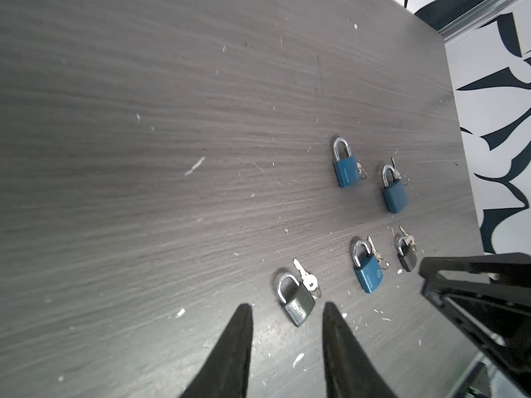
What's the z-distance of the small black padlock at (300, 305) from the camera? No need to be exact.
9 in
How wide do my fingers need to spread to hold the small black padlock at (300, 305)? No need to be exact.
1 in
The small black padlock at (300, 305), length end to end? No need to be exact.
2 in
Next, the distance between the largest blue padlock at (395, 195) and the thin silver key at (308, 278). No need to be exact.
8 in
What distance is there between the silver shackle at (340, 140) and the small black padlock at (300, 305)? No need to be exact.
8 in
